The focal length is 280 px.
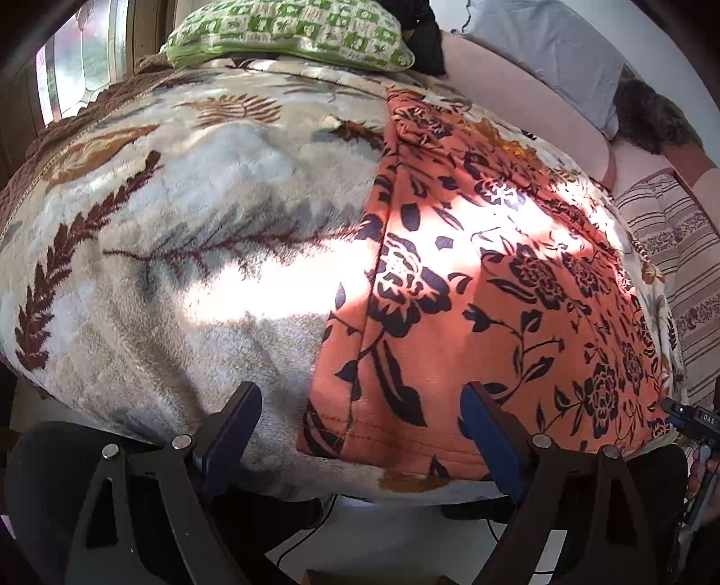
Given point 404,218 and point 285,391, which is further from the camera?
point 404,218

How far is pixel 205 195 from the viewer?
154 millimetres

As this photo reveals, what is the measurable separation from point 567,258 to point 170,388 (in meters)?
0.371

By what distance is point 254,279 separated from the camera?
5.41 inches

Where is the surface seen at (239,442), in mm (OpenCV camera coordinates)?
(-42, 47, 83)

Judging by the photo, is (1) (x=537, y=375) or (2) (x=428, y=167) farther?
(2) (x=428, y=167)

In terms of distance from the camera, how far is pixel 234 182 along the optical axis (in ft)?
0.531

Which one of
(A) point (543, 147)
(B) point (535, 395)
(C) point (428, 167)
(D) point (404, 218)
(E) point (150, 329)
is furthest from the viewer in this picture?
(A) point (543, 147)

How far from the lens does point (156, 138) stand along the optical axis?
179mm

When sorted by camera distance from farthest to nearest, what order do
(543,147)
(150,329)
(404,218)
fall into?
(543,147) → (404,218) → (150,329)

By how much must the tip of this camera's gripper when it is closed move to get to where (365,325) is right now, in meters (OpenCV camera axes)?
(0.004, -0.027, 0.008)

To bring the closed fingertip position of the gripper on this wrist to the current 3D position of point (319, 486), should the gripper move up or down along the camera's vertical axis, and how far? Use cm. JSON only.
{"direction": "down", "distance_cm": 6.2}

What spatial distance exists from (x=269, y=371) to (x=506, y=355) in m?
0.141

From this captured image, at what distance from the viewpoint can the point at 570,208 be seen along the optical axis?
1.136ft

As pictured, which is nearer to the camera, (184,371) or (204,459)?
(204,459)

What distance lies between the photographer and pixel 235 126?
18.6 centimetres

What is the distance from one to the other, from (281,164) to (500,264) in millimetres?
187

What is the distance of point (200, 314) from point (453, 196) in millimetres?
219

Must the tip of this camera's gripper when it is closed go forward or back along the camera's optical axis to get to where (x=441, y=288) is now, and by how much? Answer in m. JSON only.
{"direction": "forward", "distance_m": 0.036}

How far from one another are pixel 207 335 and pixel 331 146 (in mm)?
202

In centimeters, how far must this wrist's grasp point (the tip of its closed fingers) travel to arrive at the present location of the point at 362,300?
4.2

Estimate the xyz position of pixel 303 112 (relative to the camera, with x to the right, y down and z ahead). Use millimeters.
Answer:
(-64, -226, 252)

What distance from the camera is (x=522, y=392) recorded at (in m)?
0.150

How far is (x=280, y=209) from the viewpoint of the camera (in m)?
0.163

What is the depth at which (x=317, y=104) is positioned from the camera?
0.926 feet

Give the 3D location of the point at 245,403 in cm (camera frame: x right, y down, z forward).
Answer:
(-4.2, 3.5, 9.1)

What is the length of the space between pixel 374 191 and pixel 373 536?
2.014 feet
